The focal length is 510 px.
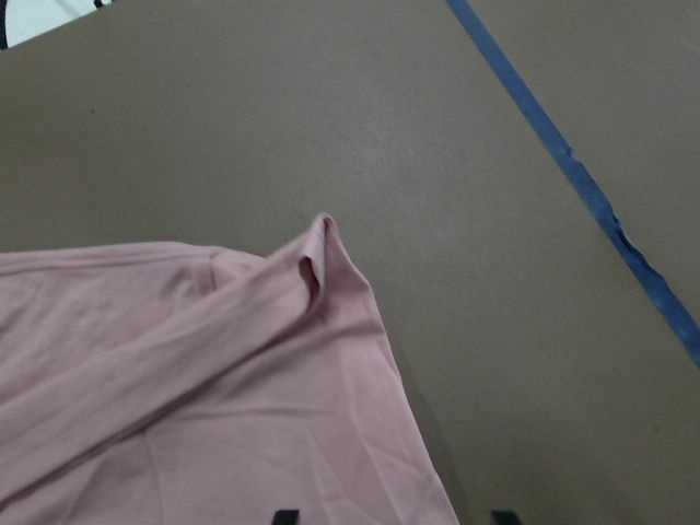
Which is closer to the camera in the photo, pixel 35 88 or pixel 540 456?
pixel 540 456

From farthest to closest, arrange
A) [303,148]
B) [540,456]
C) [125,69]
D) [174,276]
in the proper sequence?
1. [125,69]
2. [303,148]
3. [174,276]
4. [540,456]

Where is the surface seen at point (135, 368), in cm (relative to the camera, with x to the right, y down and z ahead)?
(-9.9, 4.9, 23.0)

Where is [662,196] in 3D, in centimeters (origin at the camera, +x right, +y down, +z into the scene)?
(14.3, -3.0, 23.2)

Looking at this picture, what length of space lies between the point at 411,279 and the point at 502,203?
0.057 metres

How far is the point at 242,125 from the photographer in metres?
0.276

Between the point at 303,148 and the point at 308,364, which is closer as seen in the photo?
the point at 308,364

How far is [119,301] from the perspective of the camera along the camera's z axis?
244 mm

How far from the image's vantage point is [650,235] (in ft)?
0.743

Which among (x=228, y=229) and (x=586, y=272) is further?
(x=228, y=229)

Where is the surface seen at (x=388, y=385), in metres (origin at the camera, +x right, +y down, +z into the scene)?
(0.016, 0.053, 0.216)

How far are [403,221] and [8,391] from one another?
20.1cm

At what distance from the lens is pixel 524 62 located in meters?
0.268

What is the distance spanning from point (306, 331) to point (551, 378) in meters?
0.106

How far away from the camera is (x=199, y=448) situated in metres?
0.213

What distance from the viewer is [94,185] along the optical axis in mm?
274

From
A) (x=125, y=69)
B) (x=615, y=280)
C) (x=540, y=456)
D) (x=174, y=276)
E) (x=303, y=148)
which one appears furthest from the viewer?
(x=125, y=69)

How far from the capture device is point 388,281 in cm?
23.4

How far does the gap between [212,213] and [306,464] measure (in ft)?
0.427

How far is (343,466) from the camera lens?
8.02 inches

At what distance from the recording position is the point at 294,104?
0.277 metres

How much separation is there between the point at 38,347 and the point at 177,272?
0.244ft

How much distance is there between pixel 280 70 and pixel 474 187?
0.130 metres
